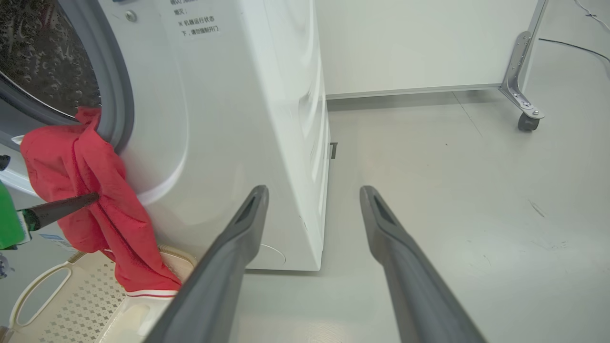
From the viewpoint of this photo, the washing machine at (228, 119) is nineteen centimetres away.
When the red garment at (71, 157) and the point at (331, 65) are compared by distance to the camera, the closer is the red garment at (71, 157).
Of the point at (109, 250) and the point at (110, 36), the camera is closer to the point at (110, 36).
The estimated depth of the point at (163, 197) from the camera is twenty-seven centimetres.
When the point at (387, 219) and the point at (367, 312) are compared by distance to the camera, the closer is the point at (387, 219).
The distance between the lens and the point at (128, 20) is sixteen centimetres.
